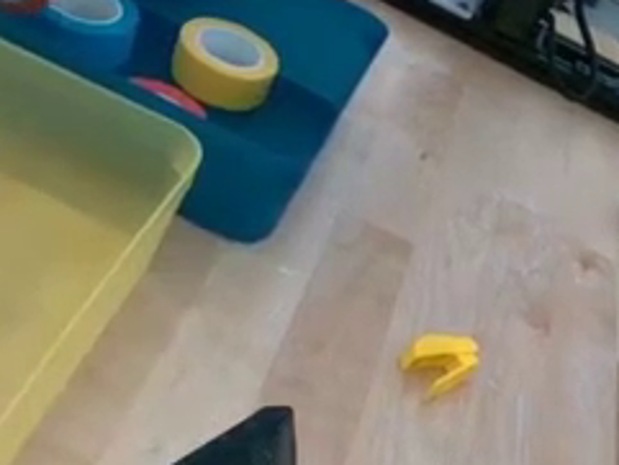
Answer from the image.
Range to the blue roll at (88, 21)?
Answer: 0.467 meters
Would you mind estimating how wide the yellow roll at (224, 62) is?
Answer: 0.059 meters
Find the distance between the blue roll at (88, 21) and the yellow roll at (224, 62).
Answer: 0.077 meters
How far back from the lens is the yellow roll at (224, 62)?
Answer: 0.492 meters
